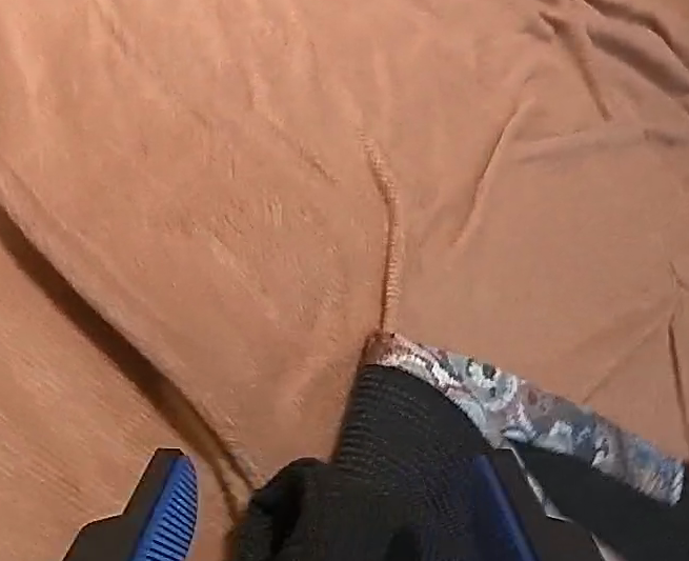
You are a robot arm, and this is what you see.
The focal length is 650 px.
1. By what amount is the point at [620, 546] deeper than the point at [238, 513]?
72mm
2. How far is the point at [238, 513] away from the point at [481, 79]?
241mm
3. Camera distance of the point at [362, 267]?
220mm
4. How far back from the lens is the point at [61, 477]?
137mm
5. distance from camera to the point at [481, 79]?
310mm
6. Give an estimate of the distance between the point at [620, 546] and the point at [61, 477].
209mm
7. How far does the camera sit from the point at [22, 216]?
152mm
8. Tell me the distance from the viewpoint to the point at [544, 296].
273mm
